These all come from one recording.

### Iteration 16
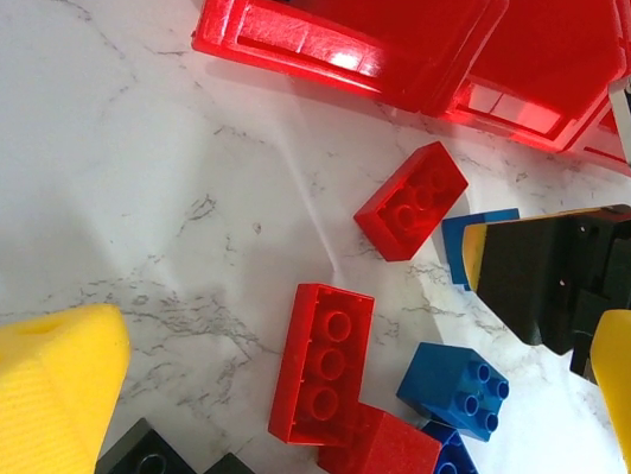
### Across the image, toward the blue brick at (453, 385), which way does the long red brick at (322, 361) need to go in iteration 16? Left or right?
right


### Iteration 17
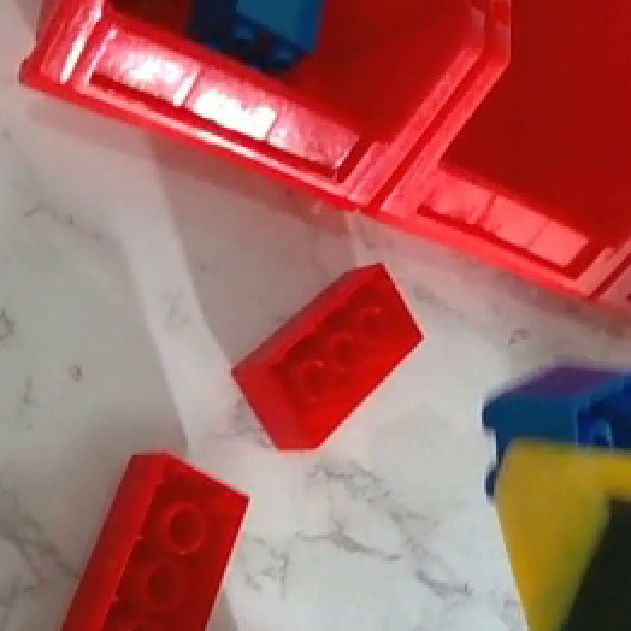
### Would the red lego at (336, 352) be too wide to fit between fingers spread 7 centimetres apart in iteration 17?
no

